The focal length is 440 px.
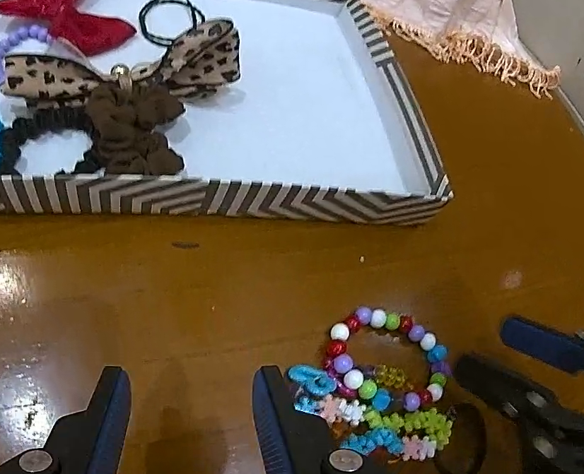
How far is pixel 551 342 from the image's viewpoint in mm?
197

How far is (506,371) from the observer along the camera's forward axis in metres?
0.17

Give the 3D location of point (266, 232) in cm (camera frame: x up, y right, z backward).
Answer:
(0.2, -1.4, -23.8)

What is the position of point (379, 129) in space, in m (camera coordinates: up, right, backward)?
(0.079, 0.066, -0.311)

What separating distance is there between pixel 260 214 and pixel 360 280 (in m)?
0.07

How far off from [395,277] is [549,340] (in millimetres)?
100

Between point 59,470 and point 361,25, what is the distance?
1.205ft

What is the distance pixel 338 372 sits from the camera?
20.4cm

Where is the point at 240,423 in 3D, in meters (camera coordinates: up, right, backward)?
(-0.085, -0.021, -0.186)

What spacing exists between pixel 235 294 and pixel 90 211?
3.35 inches

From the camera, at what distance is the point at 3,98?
21.8 cm

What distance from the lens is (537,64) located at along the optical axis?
53.1 centimetres

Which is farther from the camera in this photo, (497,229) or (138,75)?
(497,229)

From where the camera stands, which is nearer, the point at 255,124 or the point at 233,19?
the point at 255,124

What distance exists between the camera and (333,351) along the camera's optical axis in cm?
21.0

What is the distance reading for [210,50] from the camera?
0.789 ft

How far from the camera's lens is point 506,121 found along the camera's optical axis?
1.325ft

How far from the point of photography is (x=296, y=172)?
264 millimetres

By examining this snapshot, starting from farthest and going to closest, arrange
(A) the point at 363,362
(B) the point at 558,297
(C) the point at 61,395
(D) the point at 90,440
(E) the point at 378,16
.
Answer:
(E) the point at 378,16 → (B) the point at 558,297 → (A) the point at 363,362 → (C) the point at 61,395 → (D) the point at 90,440

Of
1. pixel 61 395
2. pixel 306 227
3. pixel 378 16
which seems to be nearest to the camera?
pixel 61 395

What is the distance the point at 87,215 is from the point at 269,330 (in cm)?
11.1

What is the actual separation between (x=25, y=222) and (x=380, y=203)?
0.19 meters

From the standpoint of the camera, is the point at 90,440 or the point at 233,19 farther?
the point at 233,19
